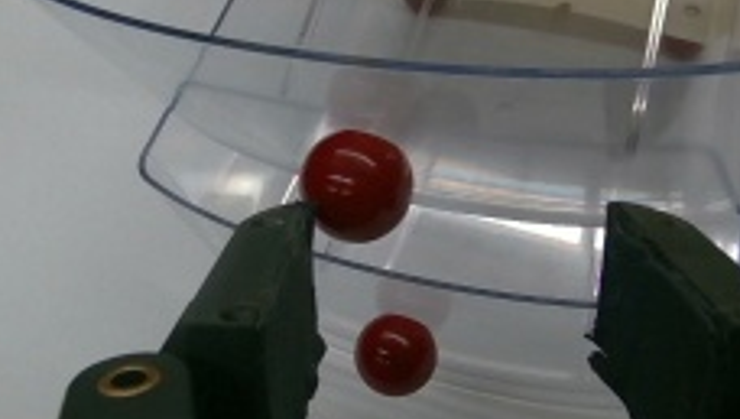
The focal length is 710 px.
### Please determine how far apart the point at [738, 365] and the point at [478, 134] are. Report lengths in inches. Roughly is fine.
My estimate is 6 inches.

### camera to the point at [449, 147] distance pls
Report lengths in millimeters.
225 millimeters from the camera.

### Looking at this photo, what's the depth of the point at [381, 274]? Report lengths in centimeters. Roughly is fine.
The point at [381, 274] sits about 20 centimeters away.

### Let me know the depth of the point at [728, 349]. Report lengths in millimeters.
Roughly 69 millimeters.

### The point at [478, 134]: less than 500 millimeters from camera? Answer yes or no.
yes

